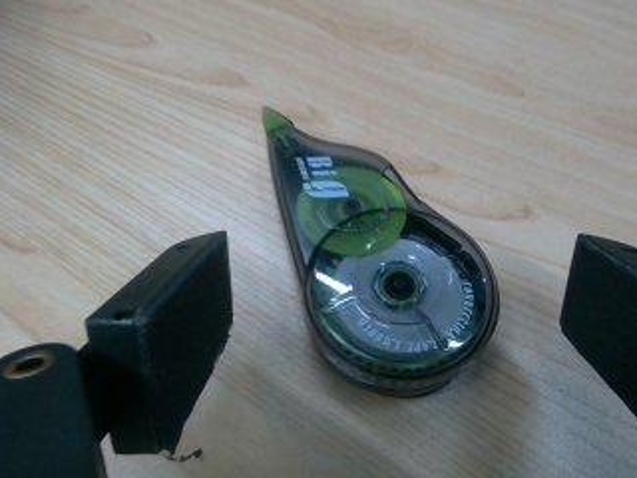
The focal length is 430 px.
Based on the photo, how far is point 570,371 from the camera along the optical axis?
107 mm

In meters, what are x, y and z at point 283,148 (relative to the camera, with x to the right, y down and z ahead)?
(-0.010, -0.028, 0.136)

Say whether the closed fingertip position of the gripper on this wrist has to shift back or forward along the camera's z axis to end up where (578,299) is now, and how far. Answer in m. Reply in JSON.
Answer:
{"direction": "back", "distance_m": 0.024}

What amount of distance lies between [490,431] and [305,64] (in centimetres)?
14.9

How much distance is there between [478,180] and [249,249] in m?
0.079

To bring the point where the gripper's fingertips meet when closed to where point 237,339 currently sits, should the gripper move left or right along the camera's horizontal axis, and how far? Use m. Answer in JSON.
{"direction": "left", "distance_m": 0.039}

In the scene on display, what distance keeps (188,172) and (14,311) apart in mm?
62

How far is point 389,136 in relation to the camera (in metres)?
0.156

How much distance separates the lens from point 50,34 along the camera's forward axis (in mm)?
192

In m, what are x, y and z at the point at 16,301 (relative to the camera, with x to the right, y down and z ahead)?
(-0.080, 0.017, 0.122)

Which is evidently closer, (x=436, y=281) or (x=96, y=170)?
(x=436, y=281)

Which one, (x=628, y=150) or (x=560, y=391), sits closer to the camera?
(x=560, y=391)

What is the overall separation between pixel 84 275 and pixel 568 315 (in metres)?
0.129

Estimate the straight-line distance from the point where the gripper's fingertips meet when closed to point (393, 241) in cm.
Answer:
0.6

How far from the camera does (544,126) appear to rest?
15.8 cm

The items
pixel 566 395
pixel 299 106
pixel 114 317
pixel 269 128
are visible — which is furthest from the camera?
pixel 299 106

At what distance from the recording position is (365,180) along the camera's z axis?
125mm

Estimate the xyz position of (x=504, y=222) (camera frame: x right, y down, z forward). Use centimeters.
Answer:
(5.9, -0.5, 13.3)

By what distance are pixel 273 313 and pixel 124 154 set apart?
8.0 cm

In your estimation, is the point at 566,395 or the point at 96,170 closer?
the point at 566,395

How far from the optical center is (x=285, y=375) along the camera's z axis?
0.109 m

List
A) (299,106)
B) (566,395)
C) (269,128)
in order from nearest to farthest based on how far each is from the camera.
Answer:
(566,395) < (269,128) < (299,106)

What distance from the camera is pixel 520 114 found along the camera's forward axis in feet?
0.530

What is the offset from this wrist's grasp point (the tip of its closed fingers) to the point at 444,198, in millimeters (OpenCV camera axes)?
(24, -20, 28)

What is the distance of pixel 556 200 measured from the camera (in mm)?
138

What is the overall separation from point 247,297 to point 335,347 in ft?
0.105

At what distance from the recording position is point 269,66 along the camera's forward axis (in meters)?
0.179
